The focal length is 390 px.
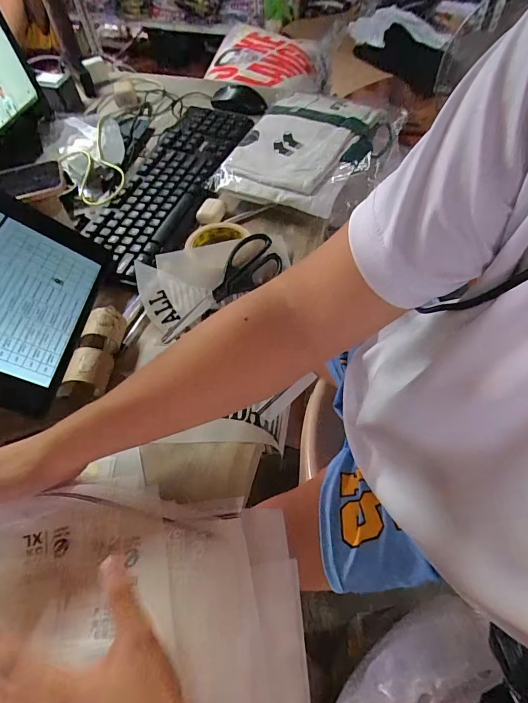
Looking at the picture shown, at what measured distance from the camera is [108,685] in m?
0.235

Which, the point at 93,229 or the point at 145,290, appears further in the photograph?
the point at 93,229

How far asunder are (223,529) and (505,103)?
0.361m

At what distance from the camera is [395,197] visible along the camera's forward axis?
0.764 ft

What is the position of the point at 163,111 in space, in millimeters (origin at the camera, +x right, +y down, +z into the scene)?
(-209, -502, 810)

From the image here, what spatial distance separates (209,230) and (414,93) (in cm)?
220.4

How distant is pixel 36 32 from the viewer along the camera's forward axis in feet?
5.906

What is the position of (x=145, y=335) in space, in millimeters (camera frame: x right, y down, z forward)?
(-150, -21, 490)

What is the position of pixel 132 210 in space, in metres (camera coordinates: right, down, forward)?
(-0.202, -0.217, 0.595)

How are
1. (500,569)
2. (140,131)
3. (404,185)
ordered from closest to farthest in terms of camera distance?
(404,185) → (500,569) → (140,131)

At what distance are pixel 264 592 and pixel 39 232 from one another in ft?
1.540

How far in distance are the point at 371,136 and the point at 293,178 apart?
0.175 m

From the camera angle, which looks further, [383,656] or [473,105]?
[383,656]

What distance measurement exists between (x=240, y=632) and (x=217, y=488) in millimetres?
114

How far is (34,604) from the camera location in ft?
1.019

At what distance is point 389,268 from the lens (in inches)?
9.16

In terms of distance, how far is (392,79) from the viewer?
78.79 inches

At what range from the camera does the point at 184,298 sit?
0.508 m

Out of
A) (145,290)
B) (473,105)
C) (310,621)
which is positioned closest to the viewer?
(473,105)

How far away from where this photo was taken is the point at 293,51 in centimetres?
112.1

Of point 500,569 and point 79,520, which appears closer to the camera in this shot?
point 500,569

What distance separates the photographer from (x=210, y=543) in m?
0.343

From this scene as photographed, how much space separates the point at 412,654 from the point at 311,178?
0.702 meters
